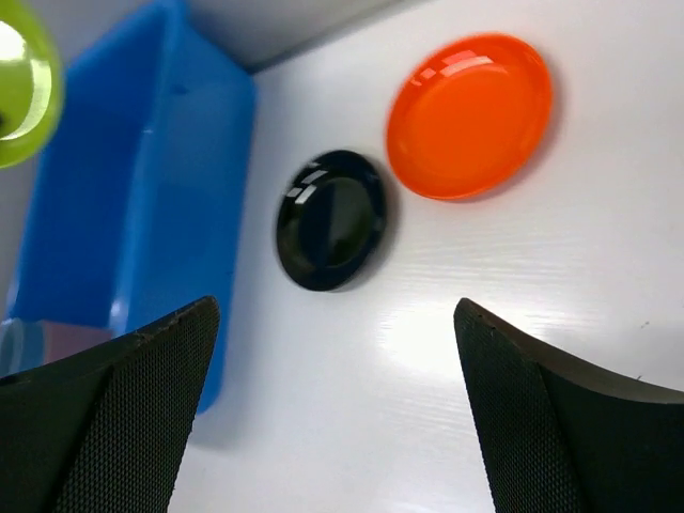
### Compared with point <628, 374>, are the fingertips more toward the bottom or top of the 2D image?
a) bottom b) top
b) top

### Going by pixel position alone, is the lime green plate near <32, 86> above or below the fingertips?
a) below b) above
b) above

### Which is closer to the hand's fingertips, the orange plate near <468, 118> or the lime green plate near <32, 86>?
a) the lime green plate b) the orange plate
b) the orange plate

